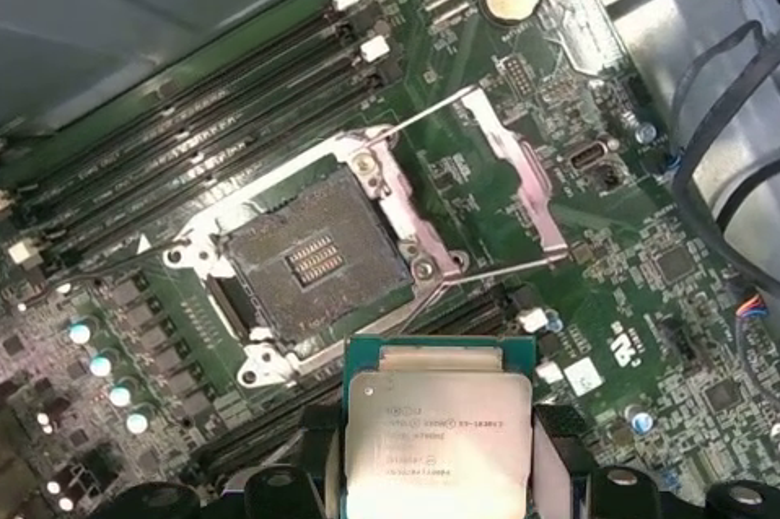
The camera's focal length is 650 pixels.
Rotating the picture 90 degrees counterclockwise, which would sit farther left, the motherboard socket or the cpu?
(1) the cpu
(2) the motherboard socket
-> 2
If you packed items into a bag while scanning the picture left to right, would the motherboard socket go in after the cpu?
(1) yes
(2) no
-> 2
Would `dist(the motherboard socket) < dist(the cpu)` evaluate to true, with dist measured from the camera?
(1) yes
(2) no
-> 2
Does the cpu miss out on being the more distant of it and the motherboard socket from the lens?
(1) no
(2) yes
-> 2
When passing the cpu over to the motherboard socket, does the object travel rightward in the photo?
(1) yes
(2) no
-> 2
